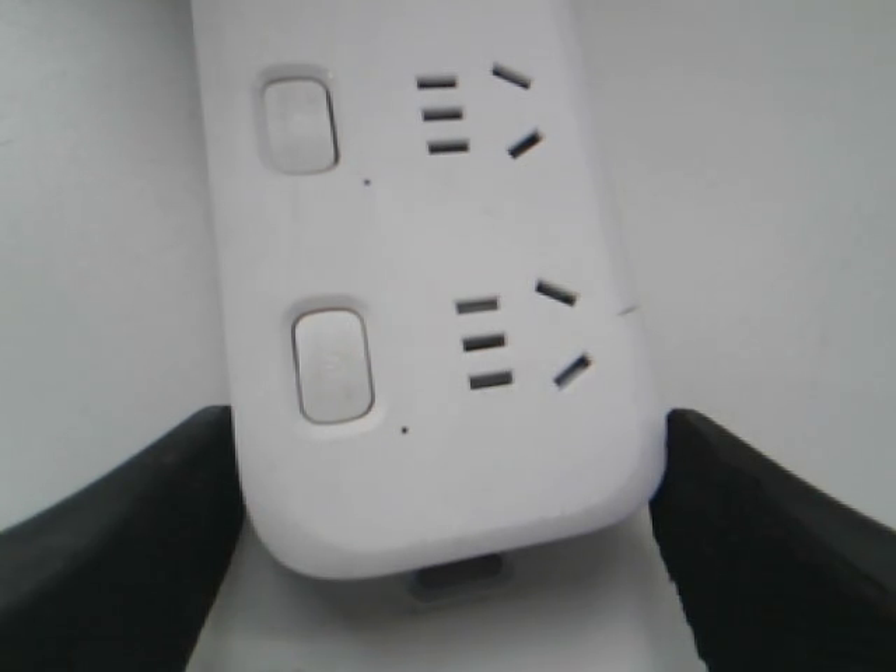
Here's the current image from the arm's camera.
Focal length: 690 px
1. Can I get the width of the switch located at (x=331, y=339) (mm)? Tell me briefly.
Around 10 mm across.
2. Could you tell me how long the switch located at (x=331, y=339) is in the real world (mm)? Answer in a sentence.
It's about 16 mm long.
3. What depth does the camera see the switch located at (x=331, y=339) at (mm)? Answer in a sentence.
The switch located at (x=331, y=339) sits about 99 mm away.
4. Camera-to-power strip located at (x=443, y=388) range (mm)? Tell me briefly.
Estimated at 100 mm.
